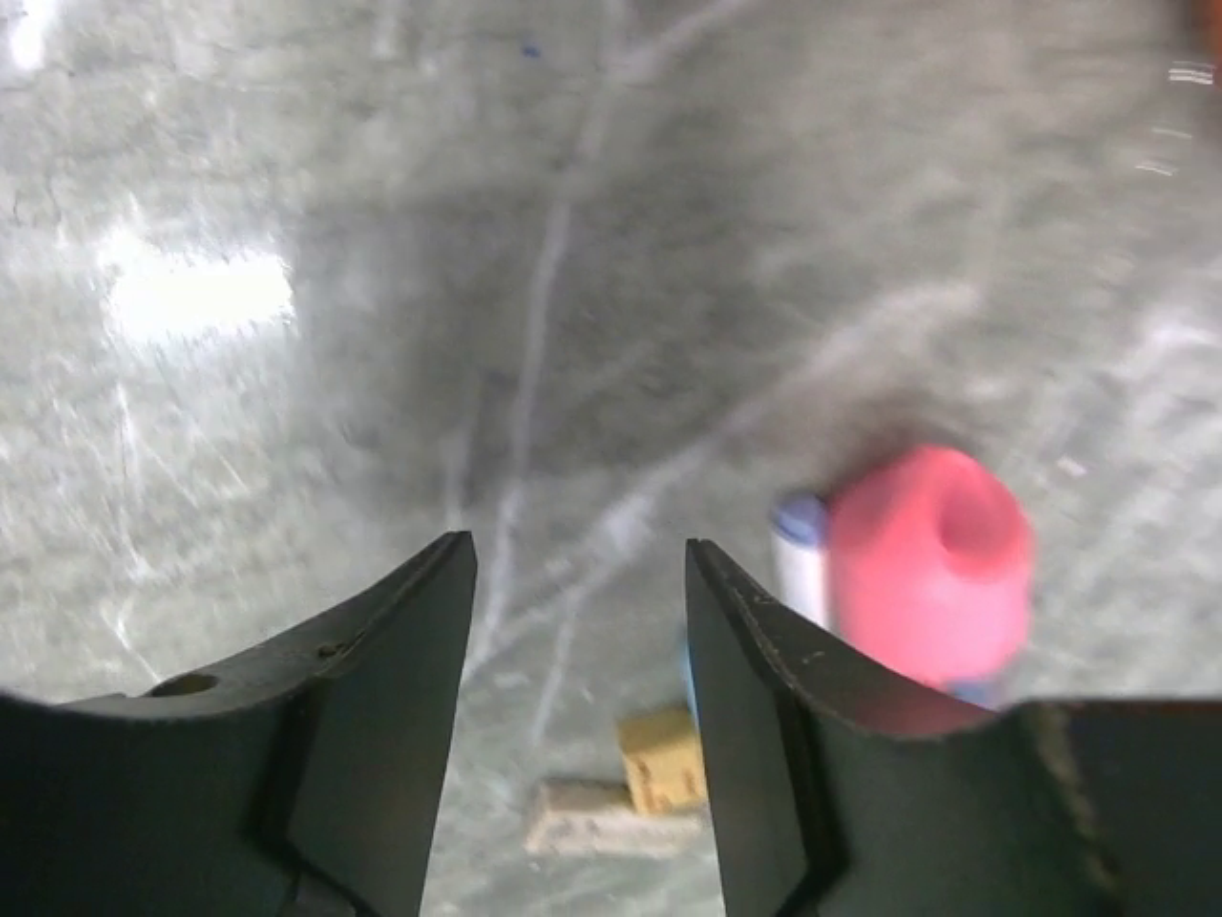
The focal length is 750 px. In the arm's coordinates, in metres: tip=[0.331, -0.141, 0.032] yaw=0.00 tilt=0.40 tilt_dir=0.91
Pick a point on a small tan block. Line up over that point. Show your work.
Small tan block: pixel (659, 744)
Where the gripper would land: (561, 498)
Offset right in the picture ~ 0.024 m
Offset up in the picture ~ -0.081 m
Picture right, in the arm's axes = (cos(yaw), sin(yaw)) = (cos(0.00), sin(0.00)) = (1.000, 0.000)
Picture up, in the arm's axes = (-sin(yaw), cos(yaw)) = (0.000, 1.000)
Move = offset right * picture right + offset up * picture up = 0.024 * (1.000, 0.000) + (-0.081) * (0.000, 1.000) = (0.024, -0.081) m
New position = tip + move = (0.331, -0.141) + (0.024, -0.081) = (0.355, -0.222) m
Length of the move = sqrt(0.024**2 + (-0.081)**2) = 0.084 m
Lined up before moving (within 0.02 m)? 0.084 >= 0.02, so no
